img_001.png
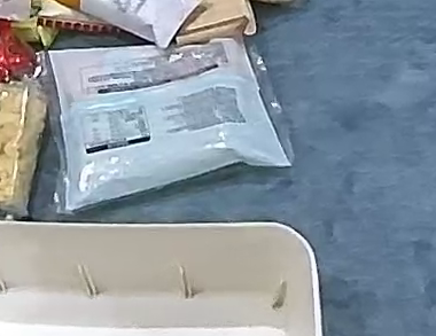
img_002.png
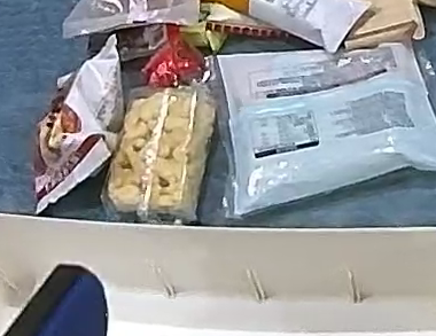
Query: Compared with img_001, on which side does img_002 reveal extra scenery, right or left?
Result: left
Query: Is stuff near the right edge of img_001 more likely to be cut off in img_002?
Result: yes
